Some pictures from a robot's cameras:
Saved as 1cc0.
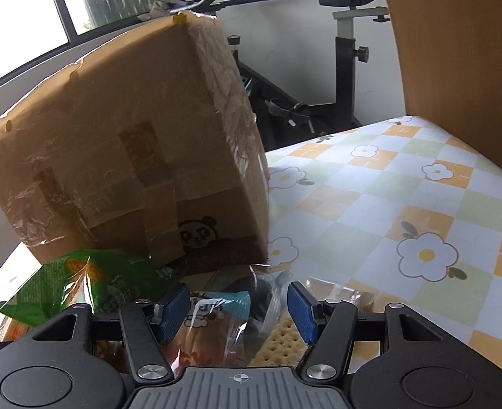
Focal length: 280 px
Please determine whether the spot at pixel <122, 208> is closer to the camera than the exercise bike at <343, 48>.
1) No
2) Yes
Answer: 2)
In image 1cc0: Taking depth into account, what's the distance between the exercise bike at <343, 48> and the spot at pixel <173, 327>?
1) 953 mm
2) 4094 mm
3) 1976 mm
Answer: 1)
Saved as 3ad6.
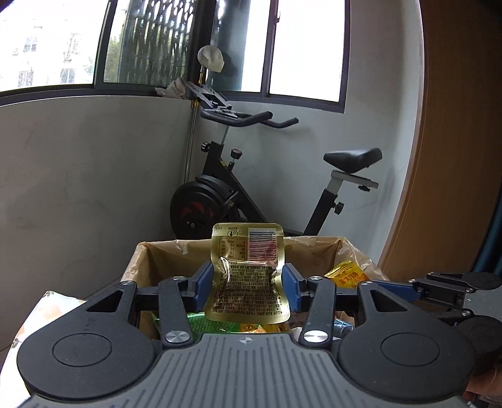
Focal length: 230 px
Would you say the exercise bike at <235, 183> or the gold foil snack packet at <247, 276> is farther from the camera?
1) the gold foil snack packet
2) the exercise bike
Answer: 2)
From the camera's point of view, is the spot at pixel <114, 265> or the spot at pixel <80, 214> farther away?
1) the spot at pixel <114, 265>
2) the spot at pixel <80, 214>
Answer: 1)
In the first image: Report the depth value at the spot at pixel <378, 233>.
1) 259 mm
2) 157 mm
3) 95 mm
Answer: 1)
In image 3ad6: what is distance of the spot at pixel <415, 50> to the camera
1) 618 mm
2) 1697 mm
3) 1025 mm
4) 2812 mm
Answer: 1)
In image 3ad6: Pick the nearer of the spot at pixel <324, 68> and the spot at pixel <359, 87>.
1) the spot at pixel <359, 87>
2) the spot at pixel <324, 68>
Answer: 1)
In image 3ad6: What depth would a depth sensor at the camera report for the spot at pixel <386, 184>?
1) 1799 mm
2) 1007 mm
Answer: 2)
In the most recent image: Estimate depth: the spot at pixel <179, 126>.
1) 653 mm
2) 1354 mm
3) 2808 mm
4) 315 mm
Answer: 2)
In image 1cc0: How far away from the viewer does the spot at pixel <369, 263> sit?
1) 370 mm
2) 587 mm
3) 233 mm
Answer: 3)
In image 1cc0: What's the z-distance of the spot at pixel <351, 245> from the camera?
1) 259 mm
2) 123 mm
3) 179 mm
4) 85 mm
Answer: 1)
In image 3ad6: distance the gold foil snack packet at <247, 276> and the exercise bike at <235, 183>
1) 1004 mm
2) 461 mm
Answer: 1)
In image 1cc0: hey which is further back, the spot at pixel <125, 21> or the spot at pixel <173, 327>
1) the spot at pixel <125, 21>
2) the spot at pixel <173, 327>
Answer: 1)
